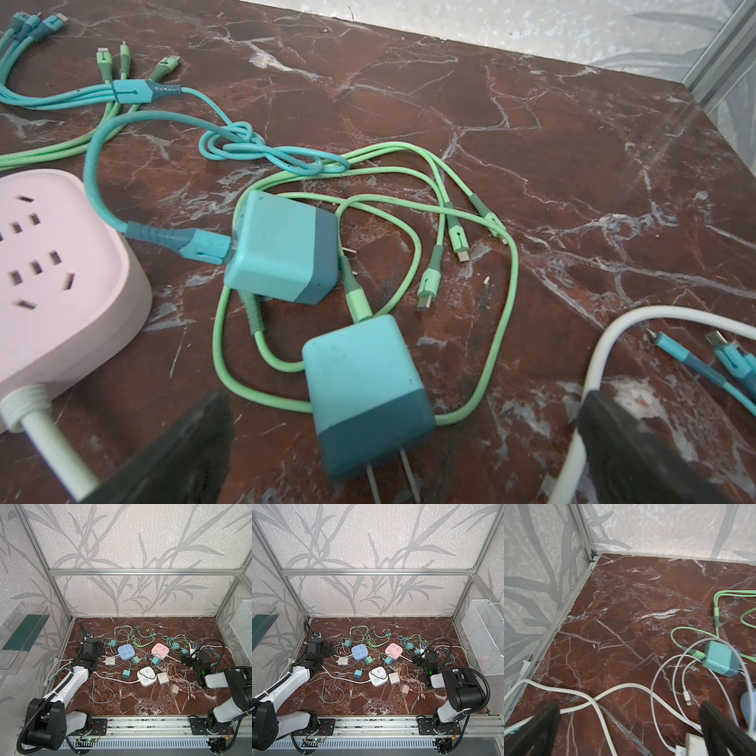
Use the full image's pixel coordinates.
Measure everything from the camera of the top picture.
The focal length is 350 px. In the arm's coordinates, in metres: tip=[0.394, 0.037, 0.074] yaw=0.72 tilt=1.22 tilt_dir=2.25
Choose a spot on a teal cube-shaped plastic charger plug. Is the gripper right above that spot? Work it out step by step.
Teal cube-shaped plastic charger plug: at (368, 394)
Going straight down, the gripper lands at: (384, 438)
Offset right in the picture ≈ -0.007 m
Offset up in the picture ≈ 0.014 m
Picture right, in the arm's axes = (cos(yaw), sin(yaw)) = (cos(0.72), sin(0.72)) = (0.752, 0.659)
Picture up, in the arm's axes = (-sin(yaw), cos(yaw)) = (-0.659, 0.752)
Move = offset right * picture right + offset up * picture up = -0.007 * (0.752, 0.659) + 0.014 * (-0.659, 0.752) = (-0.014, 0.006) m
Target = tip + move = (0.394, 0.037) + (-0.014, 0.006) = (0.380, 0.043) m
Distance to move = sqrt((-0.014)^2 + 0.006^2) = 0.015 m
Lined up (within 0.02 m)? 0.015 < 0.02, so yes
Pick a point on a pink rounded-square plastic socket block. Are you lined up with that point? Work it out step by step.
Pink rounded-square plastic socket block: at (19, 264)
Going straight down, the gripper lands at: (384, 438)
Offset right in the picture ≈ -0.149 m
Offset up in the picture ≈ 0.053 m
Picture right, in the arm's axes = (cos(yaw), sin(yaw)) = (cos(0.72), sin(0.72)) = (0.752, 0.659)
Picture up, in the arm's axes = (-sin(yaw), cos(yaw)) = (-0.659, 0.752)
Move = offset right * picture right + offset up * picture up = -0.149 * (0.752, 0.659) + 0.053 * (-0.659, 0.752) = (-0.147, -0.058) m
Target = tip + move = (0.394, 0.037) + (-0.147, -0.058) = (0.247, -0.021) m
Distance to move = sqrt((-0.147)^2 + (-0.058)^2) = 0.158 m
Lined up (within 0.02 m)? 0.158 >= 0.02, so no
